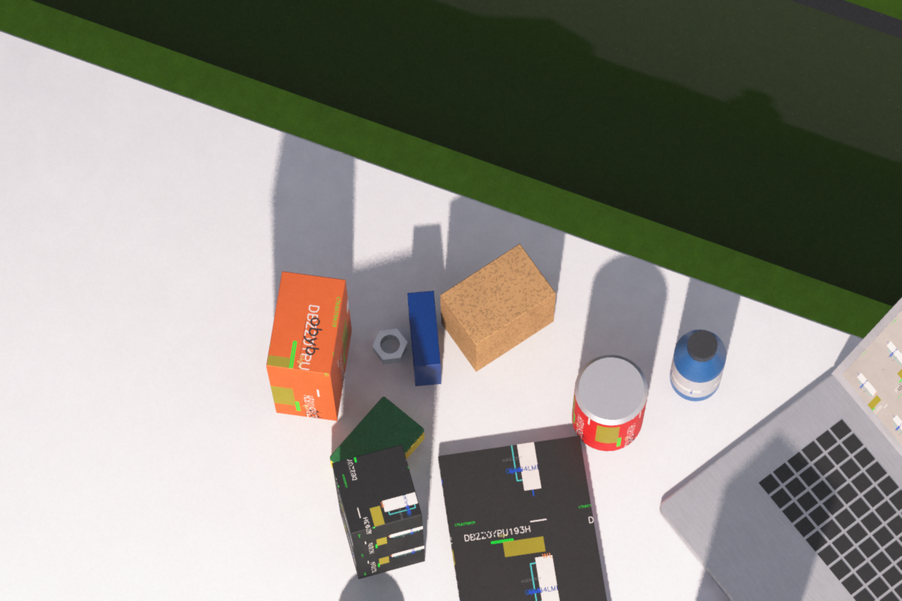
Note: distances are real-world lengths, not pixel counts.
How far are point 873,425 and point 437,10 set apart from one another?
2.539 feet

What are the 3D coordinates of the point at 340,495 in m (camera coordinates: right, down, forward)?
(-0.108, 0.190, 3.120)

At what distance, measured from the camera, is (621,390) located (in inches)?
126.86

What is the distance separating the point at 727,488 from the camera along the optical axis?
3291 mm

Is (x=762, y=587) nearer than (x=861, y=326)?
Yes

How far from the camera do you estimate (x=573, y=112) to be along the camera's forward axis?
3.869 meters

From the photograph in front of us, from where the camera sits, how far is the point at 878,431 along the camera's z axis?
330.9 cm

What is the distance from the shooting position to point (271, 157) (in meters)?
3.419

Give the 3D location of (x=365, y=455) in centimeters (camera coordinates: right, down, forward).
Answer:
(-8.3, 15.1, 311.2)

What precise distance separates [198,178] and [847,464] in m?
0.750

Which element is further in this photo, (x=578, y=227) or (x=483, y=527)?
(x=578, y=227)

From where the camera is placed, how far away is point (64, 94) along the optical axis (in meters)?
3.443

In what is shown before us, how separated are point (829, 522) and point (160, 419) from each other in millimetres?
700

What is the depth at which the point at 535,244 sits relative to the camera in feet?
11.112

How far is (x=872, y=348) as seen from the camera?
10.766 feet

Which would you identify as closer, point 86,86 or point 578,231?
point 86,86

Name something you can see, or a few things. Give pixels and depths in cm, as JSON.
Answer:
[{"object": "can", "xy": [609, 402], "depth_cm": 321.9}, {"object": "bottle", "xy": [697, 365], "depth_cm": 324.3}]

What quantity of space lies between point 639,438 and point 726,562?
160 millimetres
